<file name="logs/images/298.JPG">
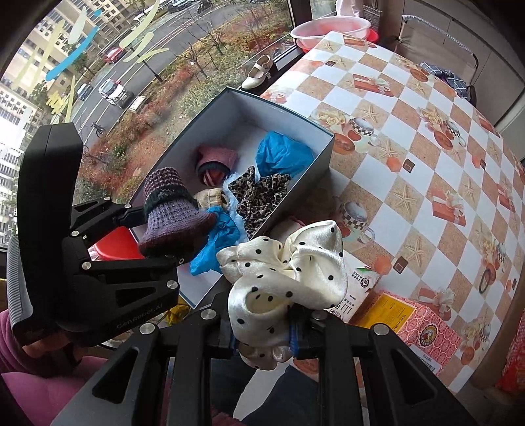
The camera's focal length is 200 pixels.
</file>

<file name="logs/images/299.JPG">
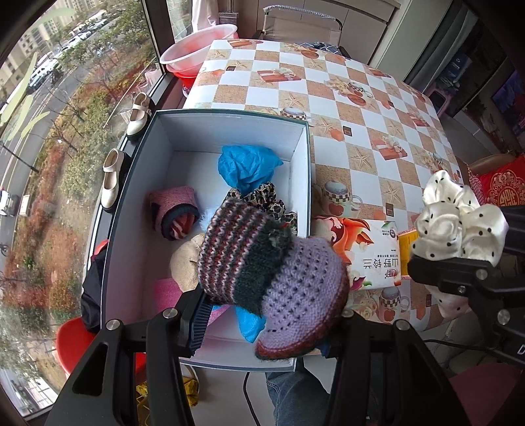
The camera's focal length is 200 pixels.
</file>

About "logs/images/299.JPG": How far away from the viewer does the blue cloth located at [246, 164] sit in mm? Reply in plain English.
Maybe 252 mm.
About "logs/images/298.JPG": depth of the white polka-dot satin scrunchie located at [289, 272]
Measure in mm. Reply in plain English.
Around 87 mm.
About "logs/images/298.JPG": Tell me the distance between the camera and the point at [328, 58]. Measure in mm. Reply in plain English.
Roughly 361 mm from the viewpoint.
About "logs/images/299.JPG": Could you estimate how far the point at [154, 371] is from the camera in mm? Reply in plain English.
Close to 45 mm.
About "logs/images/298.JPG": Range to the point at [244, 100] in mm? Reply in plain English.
It's about 292 mm away.
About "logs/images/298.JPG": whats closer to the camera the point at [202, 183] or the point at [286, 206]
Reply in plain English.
The point at [286, 206], it seems.
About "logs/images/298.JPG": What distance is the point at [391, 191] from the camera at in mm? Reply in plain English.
Roughly 287 mm.
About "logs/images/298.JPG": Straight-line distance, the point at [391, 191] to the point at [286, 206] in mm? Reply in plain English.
Estimated: 189 mm.
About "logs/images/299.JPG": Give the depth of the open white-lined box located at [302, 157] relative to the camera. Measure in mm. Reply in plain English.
Estimated at 238 mm.
